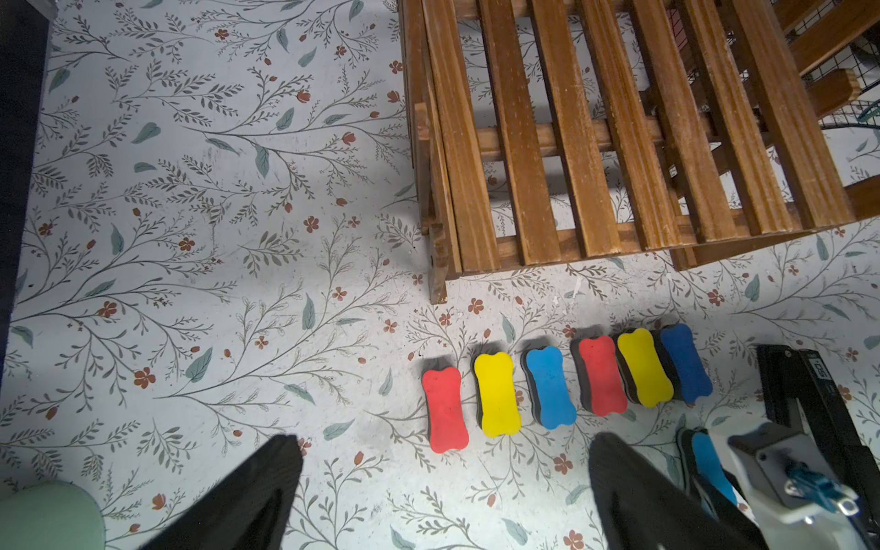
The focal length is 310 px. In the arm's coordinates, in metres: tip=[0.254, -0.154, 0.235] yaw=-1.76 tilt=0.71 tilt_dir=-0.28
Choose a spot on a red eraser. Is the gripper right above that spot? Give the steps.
Red eraser: pixel (441, 382)
Spot straight below the gripper: (424, 386)
Offset right in the picture ≈ 0.016 m
Offset up in the picture ≈ 0.003 m
Picture right, in the arm's axes = (cos(yaw), sin(yaw)) = (cos(-1.76), sin(-1.76)) = (-0.188, -0.982)
Picture up, in the arm's axes = (-sin(yaw), cos(yaw)) = (0.982, -0.188)
Move = offset right * picture right + offset up * picture up = 0.016 * (-0.188, -0.982) + 0.003 * (0.982, -0.188) = (0.000, -0.016) m
Target = tip + move = (0.254, -0.154) + (0.000, -0.016) = (0.254, -0.170) m
Distance to move = sqrt(0.000^2 + (-0.016)^2) = 0.016 m
Lined up (within 0.02 m)? 0.016 < 0.02, so yes
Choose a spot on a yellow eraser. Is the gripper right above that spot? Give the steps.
Yellow eraser: pixel (493, 367)
Spot straight below the gripper: (424, 386)
Offset right in the picture ≈ 0.066 m
Offset up in the picture ≈ 0.016 m
Picture right, in the arm's axes = (cos(yaw), sin(yaw)) = (cos(-1.76), sin(-1.76)) = (-0.188, -0.982)
Picture up, in the arm's axes = (-sin(yaw), cos(yaw)) = (0.982, -0.188)
Move = offset right * picture right + offset up * picture up = 0.066 * (-0.188, -0.982) + 0.016 * (0.982, -0.188) = (0.003, -0.068) m
Target = tip + move = (0.254, -0.154) + (0.003, -0.068) = (0.257, -0.222) m
Distance to move = sqrt(0.003^2 + (-0.068)^2) = 0.068 m
Lined up (within 0.02 m)? 0.068 >= 0.02, so no
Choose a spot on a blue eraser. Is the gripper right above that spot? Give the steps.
Blue eraser: pixel (554, 411)
Spot straight below the gripper: (424, 386)
Offset right in the picture ≈ 0.125 m
Offset up in the picture ≈ -0.023 m
Picture right, in the arm's axes = (cos(yaw), sin(yaw)) = (cos(-1.76), sin(-1.76)) = (-0.188, -0.982)
Picture up, in the arm's axes = (-sin(yaw), cos(yaw)) = (0.982, -0.188)
Move = offset right * picture right + offset up * picture up = 0.125 * (-0.188, -0.982) + (-0.023) * (0.982, -0.188) = (-0.046, -0.118) m
Target = tip + move = (0.254, -0.154) + (-0.046, -0.118) = (0.208, -0.272) m
Distance to move = sqrt((-0.046)^2 + (-0.118)^2) = 0.127 m
Lined up (within 0.02 m)? 0.127 >= 0.02, so no
